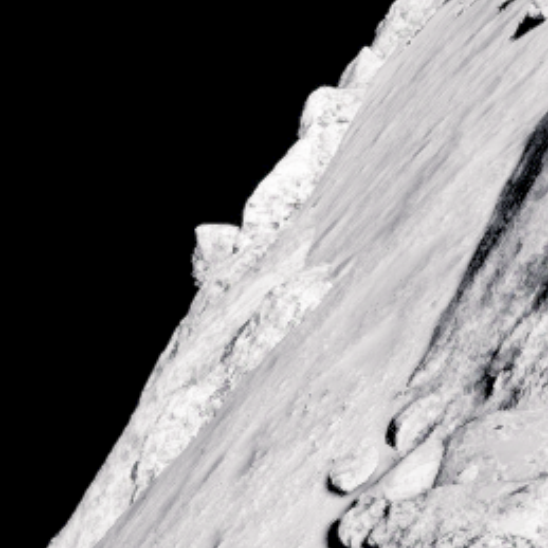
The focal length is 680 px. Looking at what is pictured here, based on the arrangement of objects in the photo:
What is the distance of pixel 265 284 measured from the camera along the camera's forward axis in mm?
16296

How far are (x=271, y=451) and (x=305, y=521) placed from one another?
73.4 inches

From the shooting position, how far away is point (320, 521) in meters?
6.34

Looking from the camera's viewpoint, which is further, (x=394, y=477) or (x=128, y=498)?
(x=128, y=498)

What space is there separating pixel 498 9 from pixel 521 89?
8825mm

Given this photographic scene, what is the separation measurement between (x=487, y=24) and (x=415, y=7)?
33201 millimetres

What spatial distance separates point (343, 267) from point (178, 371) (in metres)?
4.74

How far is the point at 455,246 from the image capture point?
30.6ft

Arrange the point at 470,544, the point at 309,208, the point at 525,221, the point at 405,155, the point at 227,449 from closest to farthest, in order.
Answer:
the point at 470,544 → the point at 525,221 → the point at 227,449 → the point at 405,155 → the point at 309,208

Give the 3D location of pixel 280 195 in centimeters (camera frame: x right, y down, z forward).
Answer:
(3, -242, 2417)

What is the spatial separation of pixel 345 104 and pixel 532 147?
20.0 m

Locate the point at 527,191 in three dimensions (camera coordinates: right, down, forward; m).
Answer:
(2.48, -0.73, 7.92)

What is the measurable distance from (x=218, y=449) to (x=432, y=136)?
321 inches

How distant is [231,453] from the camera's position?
9223 millimetres

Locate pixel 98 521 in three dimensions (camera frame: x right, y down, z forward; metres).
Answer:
(-3.75, 5.33, 13.64)

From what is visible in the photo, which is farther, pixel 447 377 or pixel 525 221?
pixel 525 221

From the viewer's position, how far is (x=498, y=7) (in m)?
19.8

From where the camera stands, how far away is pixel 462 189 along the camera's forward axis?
10.8 m

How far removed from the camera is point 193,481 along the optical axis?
985 centimetres

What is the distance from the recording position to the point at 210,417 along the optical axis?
12.1 m

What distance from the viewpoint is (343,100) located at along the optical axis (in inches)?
1145

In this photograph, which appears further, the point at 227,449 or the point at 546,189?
the point at 227,449

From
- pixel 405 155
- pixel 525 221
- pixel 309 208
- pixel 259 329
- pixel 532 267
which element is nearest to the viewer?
pixel 532 267
